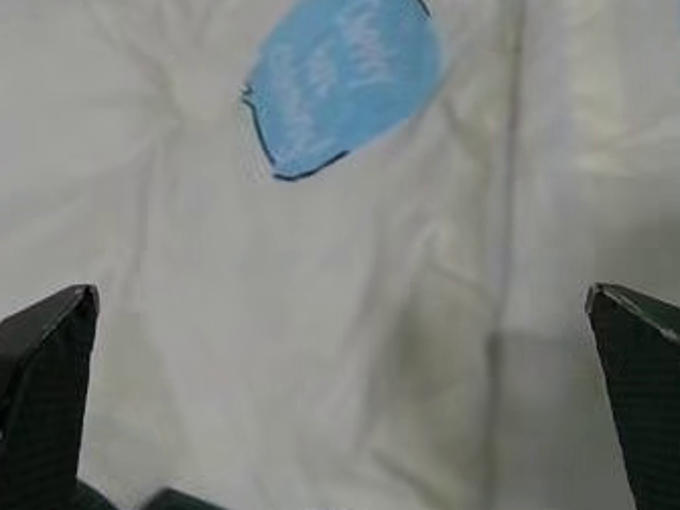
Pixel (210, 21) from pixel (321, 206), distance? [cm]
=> ~11.0 cm
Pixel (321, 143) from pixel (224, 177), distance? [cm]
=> ~4.7 cm
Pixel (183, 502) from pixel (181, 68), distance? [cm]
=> ~18.6 cm
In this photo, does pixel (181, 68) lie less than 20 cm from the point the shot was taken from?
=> no
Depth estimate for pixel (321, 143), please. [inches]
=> ~12.9 in
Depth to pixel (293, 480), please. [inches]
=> ~12.1 in
